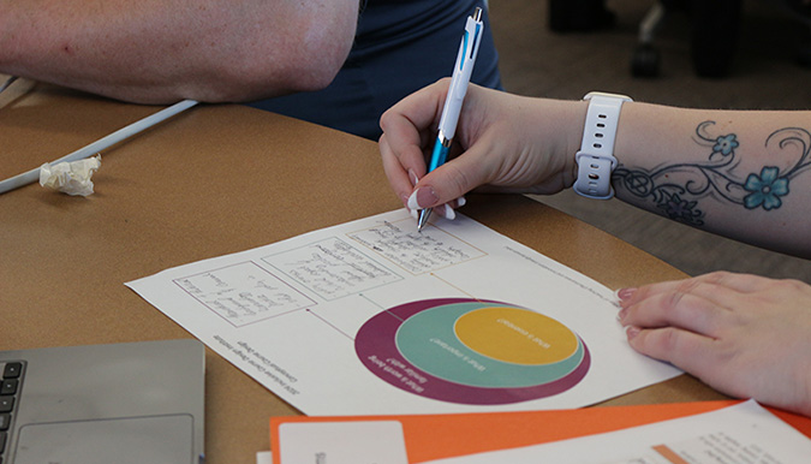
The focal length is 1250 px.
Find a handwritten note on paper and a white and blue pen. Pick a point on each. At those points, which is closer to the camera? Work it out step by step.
Handwritten note on paper: at (395, 297), depth ~ 63.1 cm
White and blue pen: at (455, 99), depth ~ 70.9 cm
Compare the depths: 63.1 < 70.9
Closer: handwritten note on paper
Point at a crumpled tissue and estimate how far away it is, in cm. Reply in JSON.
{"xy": [70, 176], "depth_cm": 72.4}
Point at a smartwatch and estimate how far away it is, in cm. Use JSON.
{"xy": [598, 146], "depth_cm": 74.0}
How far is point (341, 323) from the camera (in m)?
0.61
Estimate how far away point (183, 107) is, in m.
0.84
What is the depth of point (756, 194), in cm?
71.4
